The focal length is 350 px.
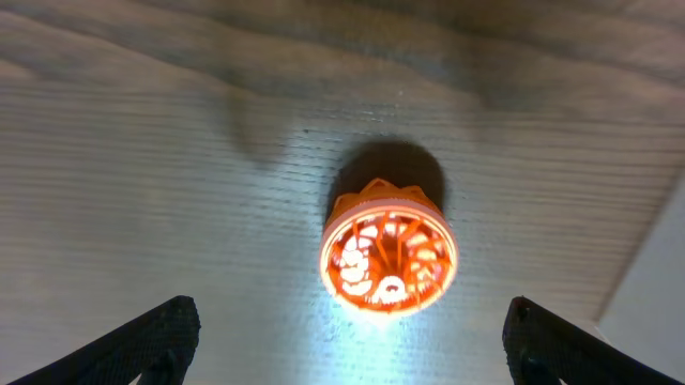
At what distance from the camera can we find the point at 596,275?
0.155 metres

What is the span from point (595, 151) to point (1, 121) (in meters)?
0.220

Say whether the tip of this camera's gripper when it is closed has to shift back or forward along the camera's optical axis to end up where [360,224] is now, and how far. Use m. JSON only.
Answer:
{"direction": "forward", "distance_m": 0.024}

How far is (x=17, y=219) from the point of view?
14.4 centimetres

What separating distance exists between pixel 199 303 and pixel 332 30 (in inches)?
5.23

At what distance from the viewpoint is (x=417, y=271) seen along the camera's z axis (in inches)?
4.84

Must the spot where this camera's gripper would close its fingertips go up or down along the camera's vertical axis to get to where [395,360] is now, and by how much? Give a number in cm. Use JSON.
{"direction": "down", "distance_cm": 5.3}

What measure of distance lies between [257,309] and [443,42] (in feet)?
0.452

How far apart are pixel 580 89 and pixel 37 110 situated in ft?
0.634

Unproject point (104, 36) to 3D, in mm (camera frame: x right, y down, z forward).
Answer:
(-79, -52, 113)

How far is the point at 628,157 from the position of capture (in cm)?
13.1

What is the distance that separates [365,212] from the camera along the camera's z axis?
0.386ft

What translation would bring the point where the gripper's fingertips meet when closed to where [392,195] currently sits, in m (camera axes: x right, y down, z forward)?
(0.017, -0.033, 0.025)

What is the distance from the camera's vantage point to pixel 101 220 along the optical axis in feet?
0.472

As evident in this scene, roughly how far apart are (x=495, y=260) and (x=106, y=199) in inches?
6.49

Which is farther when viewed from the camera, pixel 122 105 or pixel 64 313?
pixel 64 313

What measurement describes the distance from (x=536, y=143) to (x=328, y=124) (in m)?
0.078

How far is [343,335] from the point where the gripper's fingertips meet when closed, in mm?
84

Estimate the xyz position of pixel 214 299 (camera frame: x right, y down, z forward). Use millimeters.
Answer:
(-61, 50, 162)

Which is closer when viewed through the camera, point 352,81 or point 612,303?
point 352,81

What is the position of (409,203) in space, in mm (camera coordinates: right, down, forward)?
(22, 4, 116)

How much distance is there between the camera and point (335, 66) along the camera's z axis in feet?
0.384

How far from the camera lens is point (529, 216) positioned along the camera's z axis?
0.142 metres

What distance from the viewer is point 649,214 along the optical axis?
0.141 metres

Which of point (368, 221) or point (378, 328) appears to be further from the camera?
point (378, 328)
